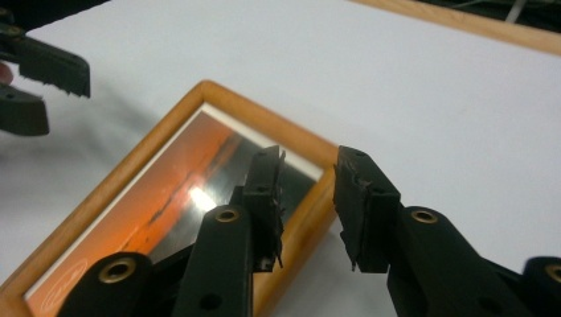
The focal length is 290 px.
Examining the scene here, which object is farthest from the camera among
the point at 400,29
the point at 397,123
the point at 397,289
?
the point at 400,29

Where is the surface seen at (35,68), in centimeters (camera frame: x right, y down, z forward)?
(-14.8, -5.5, 17.2)

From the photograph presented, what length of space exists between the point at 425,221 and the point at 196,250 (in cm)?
5.3

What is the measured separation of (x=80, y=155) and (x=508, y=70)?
0.389 meters

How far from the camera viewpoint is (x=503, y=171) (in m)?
0.196

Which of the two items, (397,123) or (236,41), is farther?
(236,41)

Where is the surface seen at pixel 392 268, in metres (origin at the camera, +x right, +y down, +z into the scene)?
(0.029, 0.029, 0.075)

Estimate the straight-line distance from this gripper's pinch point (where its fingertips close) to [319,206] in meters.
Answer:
0.026

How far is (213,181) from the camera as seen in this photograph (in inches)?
6.06

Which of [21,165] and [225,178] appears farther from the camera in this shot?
[21,165]

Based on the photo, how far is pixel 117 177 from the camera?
16.6 cm

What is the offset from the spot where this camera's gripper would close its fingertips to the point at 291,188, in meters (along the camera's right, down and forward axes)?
(-0.003, 0.008, 0.029)

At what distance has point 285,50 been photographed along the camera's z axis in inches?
12.52

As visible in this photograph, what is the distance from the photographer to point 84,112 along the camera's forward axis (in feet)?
0.908

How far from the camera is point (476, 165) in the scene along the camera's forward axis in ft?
0.657

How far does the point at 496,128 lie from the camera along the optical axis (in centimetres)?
22.1

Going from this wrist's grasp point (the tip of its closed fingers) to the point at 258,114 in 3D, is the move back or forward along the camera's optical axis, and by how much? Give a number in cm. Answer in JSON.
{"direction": "forward", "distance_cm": 4.9}

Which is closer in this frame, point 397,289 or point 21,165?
point 397,289

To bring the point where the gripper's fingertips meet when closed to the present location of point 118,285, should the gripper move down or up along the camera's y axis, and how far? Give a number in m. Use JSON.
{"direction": "down", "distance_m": 0.017}

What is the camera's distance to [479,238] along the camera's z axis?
0.551 feet

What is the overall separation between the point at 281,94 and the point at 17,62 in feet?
0.610

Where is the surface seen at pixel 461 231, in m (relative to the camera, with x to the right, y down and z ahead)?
(0.109, 0.044, 0.171)

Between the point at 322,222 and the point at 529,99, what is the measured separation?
0.231 metres

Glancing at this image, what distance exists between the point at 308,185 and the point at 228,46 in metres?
0.255

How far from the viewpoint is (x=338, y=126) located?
236 mm

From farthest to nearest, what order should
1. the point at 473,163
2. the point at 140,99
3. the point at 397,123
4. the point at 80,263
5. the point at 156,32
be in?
the point at 156,32 > the point at 140,99 > the point at 397,123 > the point at 473,163 > the point at 80,263
